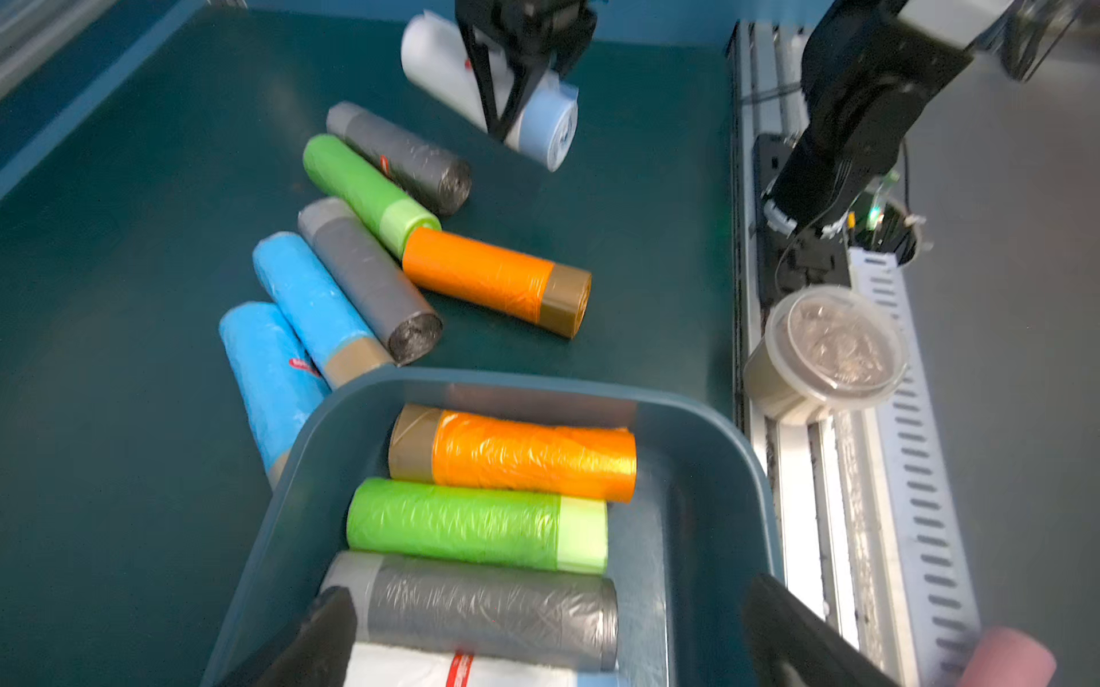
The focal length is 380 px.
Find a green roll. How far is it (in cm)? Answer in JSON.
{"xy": [475, 525], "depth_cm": 21.5}
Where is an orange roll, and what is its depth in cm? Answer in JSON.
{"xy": [456, 449], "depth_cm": 22.9}
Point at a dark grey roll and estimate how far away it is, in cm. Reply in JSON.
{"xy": [421, 168], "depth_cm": 33.8}
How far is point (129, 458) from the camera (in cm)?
26.9
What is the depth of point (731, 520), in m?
0.209
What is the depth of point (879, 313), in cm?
24.4
